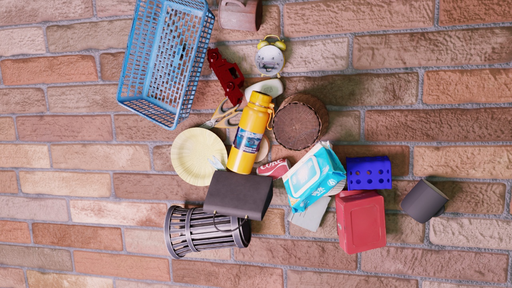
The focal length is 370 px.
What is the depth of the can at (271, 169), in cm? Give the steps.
Edge pixels: (257, 174), (290, 162)
Actual size ≈ 10.3 cm
Size in pixels = sqrt((290 - 257)^2 + (174 - 162)^2) = 35 px
Distance from the camera = focal length * actual size / size in pixels = 370 * 10.3 / 35 = 108.9 cm
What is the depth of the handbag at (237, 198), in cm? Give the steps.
Edge pixels: (207, 189), (271, 200)
Actual size ≈ 17.9 cm
Size in pixels = sqrt((271 - 207)^2 + (200 - 189)^2) = 65 px
Distance from the camera = focal length * actual size / size in pixels = 370 * 17.9 / 65 = 101.9 cm
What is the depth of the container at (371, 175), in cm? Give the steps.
Edge pixels: (346, 173), (391, 173)
Actual size ≈ 12.4 cm
Size in pixels = 391 - 346 = 45 px
Distance from the camera = focal length * actual size / size in pixels = 370 * 12.4 / 45 = 102.0 cm
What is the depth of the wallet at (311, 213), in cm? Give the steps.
Edge pixels: (327, 196), (312, 231)
Actual size ≈ 11.5 cm
Size in pixels = sqrt((327 - 312)^2 + (231 - 196)^2) = 38 px
Distance from the camera = focal length * actual size / size in pixels = 370 * 11.5 / 38 = 112.0 cm
